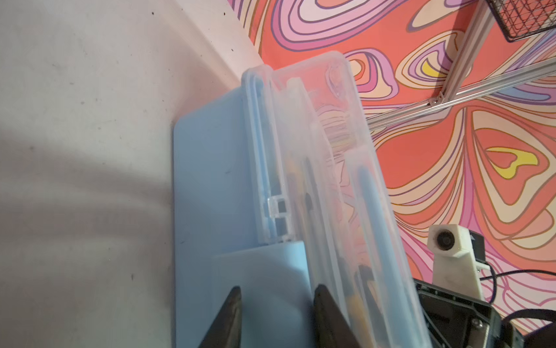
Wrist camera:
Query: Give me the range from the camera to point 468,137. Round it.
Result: Somewhere near 68 cm.
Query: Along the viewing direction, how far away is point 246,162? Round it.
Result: I'd say 12 cm.
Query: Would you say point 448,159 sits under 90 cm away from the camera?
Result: yes
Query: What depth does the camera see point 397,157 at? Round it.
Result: It's roughly 74 cm from the lens.
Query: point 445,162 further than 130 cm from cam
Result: no
